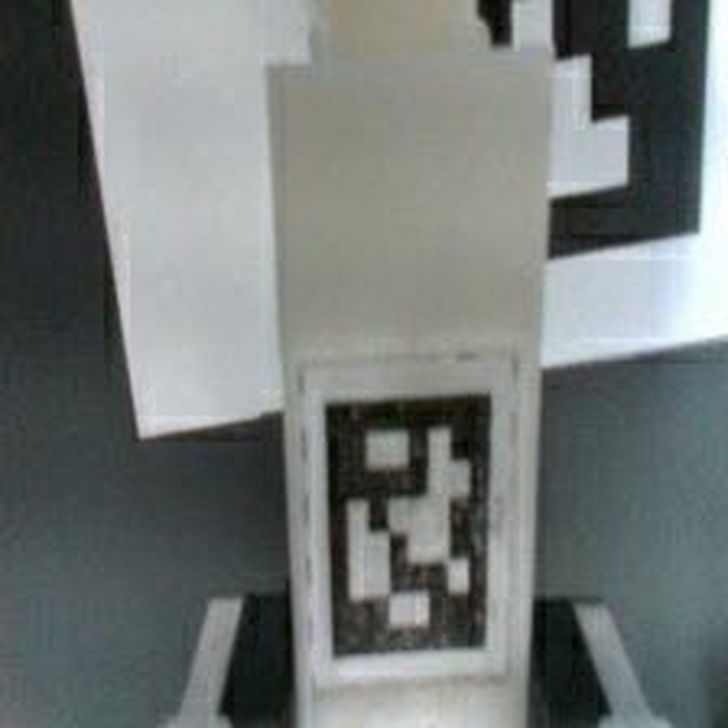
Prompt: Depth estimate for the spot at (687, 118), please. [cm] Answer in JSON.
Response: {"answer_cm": 8.3}

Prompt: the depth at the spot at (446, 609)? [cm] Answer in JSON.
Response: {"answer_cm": 6.7}

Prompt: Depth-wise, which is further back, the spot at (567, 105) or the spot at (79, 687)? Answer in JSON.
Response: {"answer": "spot at (79, 687)"}

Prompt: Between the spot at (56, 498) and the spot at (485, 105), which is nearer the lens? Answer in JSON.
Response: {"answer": "spot at (485, 105)"}

